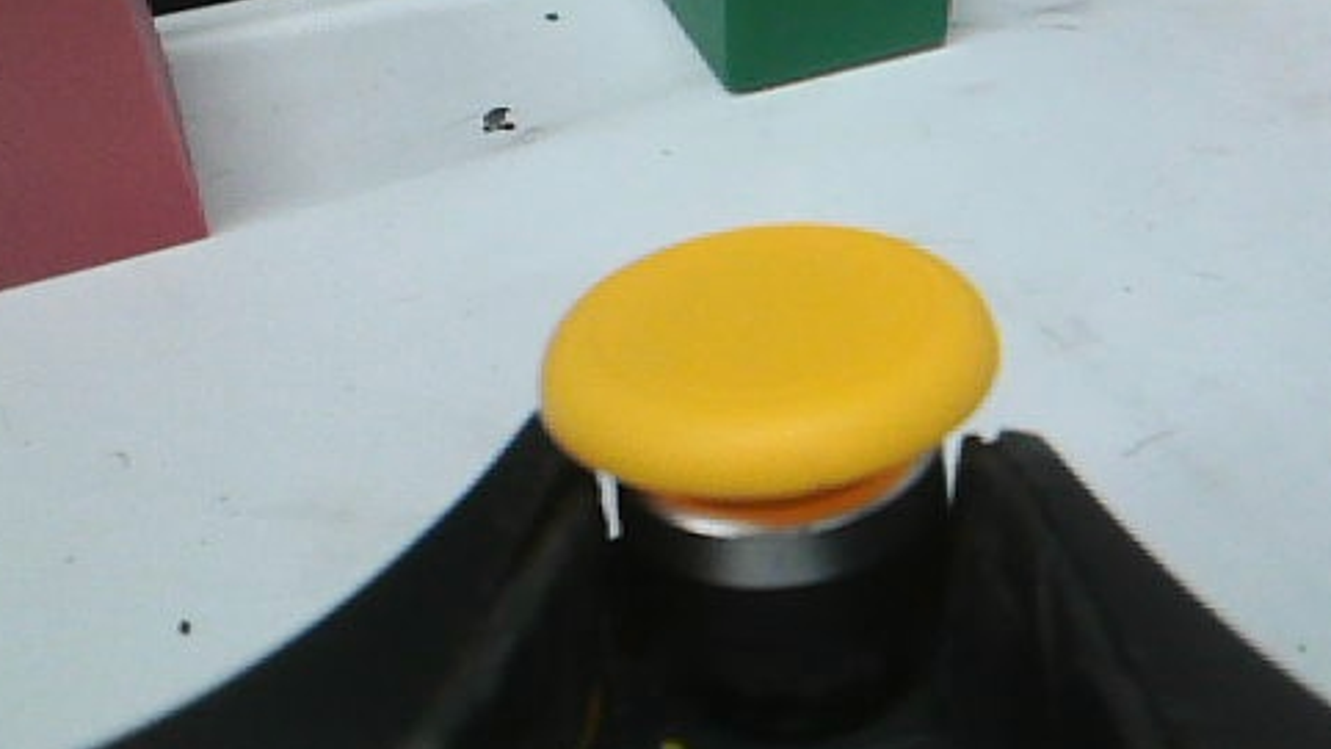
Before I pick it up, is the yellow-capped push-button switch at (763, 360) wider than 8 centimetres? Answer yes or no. No
